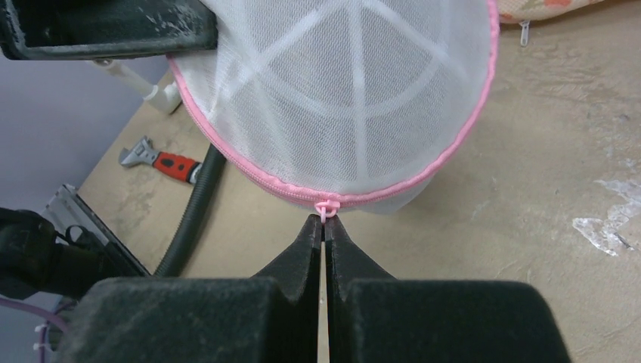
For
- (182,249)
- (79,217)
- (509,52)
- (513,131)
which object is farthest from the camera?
(79,217)

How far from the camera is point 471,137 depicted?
12.18 inches

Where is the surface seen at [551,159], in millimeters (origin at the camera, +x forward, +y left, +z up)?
(268, -186, 22)

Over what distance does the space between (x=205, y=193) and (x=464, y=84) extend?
355 mm

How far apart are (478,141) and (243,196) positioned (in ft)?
0.901

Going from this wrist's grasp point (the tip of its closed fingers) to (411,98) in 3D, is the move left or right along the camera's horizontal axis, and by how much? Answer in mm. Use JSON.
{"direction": "right", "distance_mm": 37}

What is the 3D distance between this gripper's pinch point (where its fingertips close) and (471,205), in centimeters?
18.2

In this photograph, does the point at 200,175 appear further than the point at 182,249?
Yes

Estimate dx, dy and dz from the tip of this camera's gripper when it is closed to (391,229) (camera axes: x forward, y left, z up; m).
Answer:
(0.156, -0.062, -0.024)

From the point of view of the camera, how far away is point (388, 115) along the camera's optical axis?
135 millimetres

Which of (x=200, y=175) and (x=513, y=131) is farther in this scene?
(x=200, y=175)

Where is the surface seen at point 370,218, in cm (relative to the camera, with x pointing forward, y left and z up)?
(32.0, -4.2, -3.1)

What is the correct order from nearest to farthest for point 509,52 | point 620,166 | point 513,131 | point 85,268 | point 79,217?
1. point 620,166
2. point 513,131
3. point 509,52
4. point 85,268
5. point 79,217

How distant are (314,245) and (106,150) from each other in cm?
74.2

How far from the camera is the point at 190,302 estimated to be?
33mm

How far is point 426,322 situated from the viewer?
3.2 cm

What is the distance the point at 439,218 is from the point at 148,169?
1.555 ft

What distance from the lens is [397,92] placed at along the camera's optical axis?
134 millimetres

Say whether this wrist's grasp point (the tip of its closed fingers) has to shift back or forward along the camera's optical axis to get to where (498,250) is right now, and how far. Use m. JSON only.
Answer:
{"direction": "forward", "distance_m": 0.107}

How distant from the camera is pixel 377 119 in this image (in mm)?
135

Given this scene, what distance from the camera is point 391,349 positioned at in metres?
0.030

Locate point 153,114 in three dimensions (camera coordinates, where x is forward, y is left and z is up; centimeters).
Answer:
(61.9, 32.9, 13.8)

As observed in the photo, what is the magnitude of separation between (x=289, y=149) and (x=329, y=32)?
49 millimetres

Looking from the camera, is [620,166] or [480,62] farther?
[620,166]

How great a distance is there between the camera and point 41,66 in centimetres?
56.6

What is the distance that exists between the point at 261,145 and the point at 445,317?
0.395 ft

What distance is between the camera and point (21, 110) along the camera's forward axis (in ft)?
1.855
